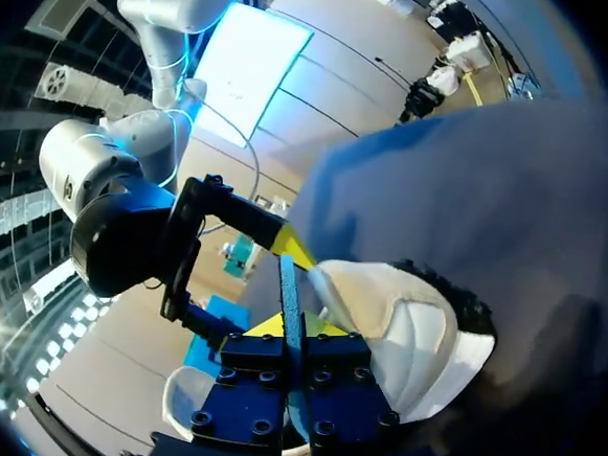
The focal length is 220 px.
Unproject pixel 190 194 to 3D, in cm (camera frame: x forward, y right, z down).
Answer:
(13.8, -7.8, -2.4)

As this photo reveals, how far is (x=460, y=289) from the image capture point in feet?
0.45

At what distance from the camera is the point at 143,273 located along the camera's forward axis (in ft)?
0.44

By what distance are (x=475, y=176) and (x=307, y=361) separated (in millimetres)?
220

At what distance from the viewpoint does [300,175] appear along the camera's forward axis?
209.9 cm

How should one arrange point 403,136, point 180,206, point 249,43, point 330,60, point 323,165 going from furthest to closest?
1. point 330,60
2. point 249,43
3. point 323,165
4. point 403,136
5. point 180,206

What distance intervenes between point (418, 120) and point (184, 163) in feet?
7.27

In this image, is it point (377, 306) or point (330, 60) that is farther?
point (330, 60)

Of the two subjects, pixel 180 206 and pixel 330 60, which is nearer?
pixel 180 206

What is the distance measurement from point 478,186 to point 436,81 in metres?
2.09

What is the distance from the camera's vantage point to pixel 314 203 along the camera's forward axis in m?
0.65

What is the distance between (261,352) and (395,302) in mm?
63

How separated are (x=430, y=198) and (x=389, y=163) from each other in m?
0.15

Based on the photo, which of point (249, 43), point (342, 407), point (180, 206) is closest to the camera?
point (342, 407)

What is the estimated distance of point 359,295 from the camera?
0.10 m

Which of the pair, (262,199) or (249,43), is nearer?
(249,43)

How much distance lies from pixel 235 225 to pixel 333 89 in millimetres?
2123

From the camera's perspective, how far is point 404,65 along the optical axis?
169.1 centimetres

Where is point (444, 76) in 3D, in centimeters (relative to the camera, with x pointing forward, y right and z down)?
(133.7, 127.7, -135.3)

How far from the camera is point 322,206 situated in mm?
561

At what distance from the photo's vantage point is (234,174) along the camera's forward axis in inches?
81.38

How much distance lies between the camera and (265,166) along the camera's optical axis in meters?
2.04

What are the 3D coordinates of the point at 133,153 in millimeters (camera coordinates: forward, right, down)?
(207, -215, -95)
